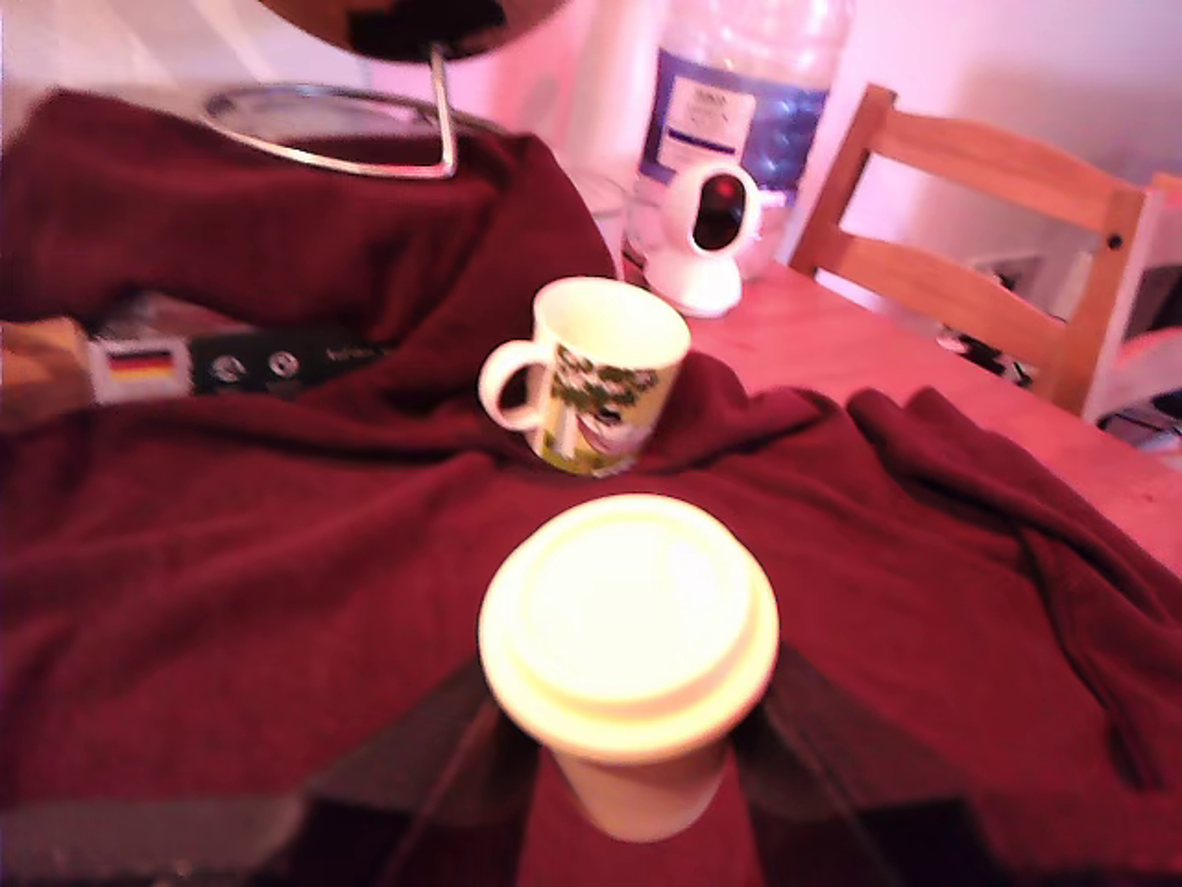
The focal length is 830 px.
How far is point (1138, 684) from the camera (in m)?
0.38
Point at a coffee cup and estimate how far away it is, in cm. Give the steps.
Location: (601, 425)
Opposite edges: (532, 446), (650, 295)
Apparent span = sqrt((650 - 532)^2 + (446 - 295)^2) = 192 px
Real span ≈ 10.6 cm
Depth = focal length * real span / apparent span = 830 * 10.6 / 192 = 45.8 cm
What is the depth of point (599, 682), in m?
0.09
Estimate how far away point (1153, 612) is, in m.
0.42
